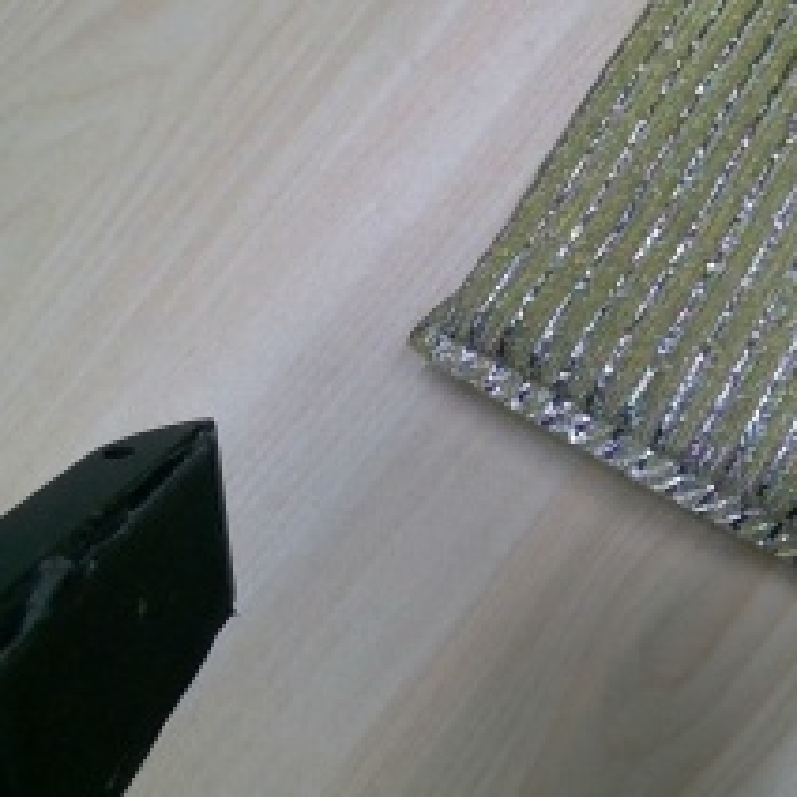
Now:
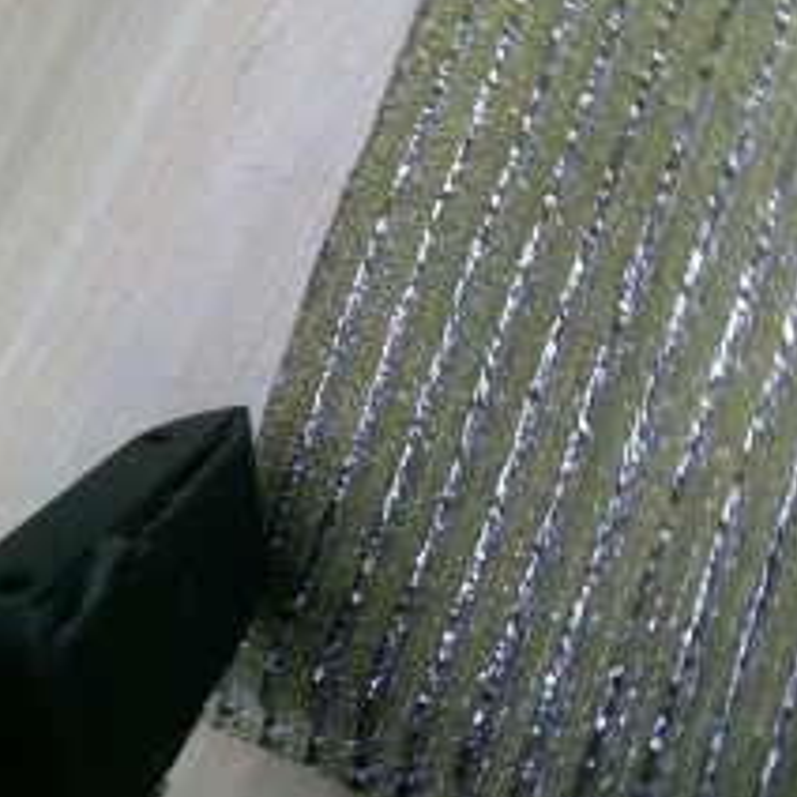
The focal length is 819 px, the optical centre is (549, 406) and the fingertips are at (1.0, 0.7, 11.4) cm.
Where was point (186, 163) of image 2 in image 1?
[484, 34]
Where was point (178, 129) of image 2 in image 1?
[482, 13]
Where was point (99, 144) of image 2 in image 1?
[427, 16]
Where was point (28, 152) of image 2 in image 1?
[378, 15]
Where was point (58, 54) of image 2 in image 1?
out of view
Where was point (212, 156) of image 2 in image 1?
[503, 32]
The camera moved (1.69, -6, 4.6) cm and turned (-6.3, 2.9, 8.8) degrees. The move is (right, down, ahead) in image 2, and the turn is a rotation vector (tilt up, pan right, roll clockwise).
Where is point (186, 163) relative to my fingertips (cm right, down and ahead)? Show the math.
Match in image 1: (484, 34)
Lens distortion: small
Without the rotation = (484, 34) rotated by (6.3, -2.9, -8.8) degrees = (370, -65)
Shift in y = -65 − 163 = -228 px
Pixels from centre = -65 − 406 = -471 px
Depth = (focal length × move down − pixels from centre × move ahead) ÷ shift = (819 × (-6) − (-471) × 4.6) ÷ (-228) = (-4914 − (-2166.6)) ÷ (-228) = -2747.4 ÷ (-228) = 12.1 cm
Right of the camera = (x − centre x) × depth ÷ focal length = (186 − 549) × 12.1 ÷ 819 = -5.4 cm
Down from the camera = (y − centre y) × depth ÷ focal length = (163 − 406) × 12.1 ÷ 819 = -3.6 cm
From the fingertips = (right, down, depth) − fingertips = (-5.4, -3.6, 12.1) − (1.0, 0.7, 11.4) = (-6.4, -4.3, 0.7) cm
Between the fingers? no
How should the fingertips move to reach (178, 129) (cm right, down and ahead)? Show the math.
Match in image 1: (482, 13)
Lens distortion: small
Without the rotation = (482, 13) rotated by (6.3, -2.9, -8.8) degrees = (364, -88)
Shift in y = -88 − 129 = -217 px
Pixels from centre = -88 − 406 = -494 px
Depth = (focal length × move down − pixels from centre × move ahead) ÷ shift = (819 × (-6) − (-494) × 4.6) ÷ (-217) = (-4914 − (-2272.4)) ÷ (-217) = -2641.6 ÷ (-217) = 12.2 cm
Right of the camera = (x − centre x) × depth ÷ focal length = (178 − 549) × 12.2 ÷ 819 = -5.5 cm
Down from the camera = (y − centre y) × depth ÷ focal length = (129 − 406) × 12.2 ÷ 819 = -4.1 cm
From the fingertips = (right, down, depth) − fingertips = (-5.5, -4.1, 12.2) − (1.0, 0.7, 11.4) = (-6.5, -4.8, 0.8) cm
Between the fingers? no
